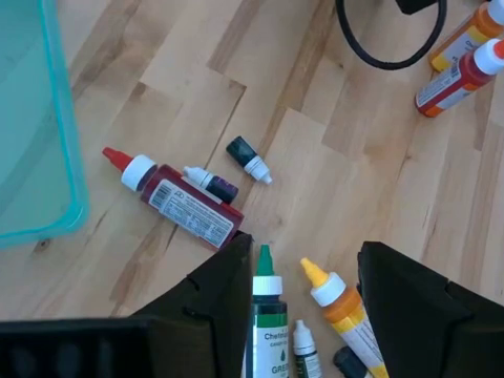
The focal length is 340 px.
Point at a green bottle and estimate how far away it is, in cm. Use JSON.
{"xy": [268, 334], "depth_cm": 24.7}
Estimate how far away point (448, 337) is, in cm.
6.2
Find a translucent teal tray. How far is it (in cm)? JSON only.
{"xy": [14, 192], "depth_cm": 25.7}
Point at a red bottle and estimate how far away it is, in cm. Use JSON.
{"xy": [184, 203], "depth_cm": 25.4}
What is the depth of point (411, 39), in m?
0.397
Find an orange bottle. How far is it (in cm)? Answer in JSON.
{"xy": [337, 298], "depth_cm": 27.2}
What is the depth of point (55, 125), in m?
0.276
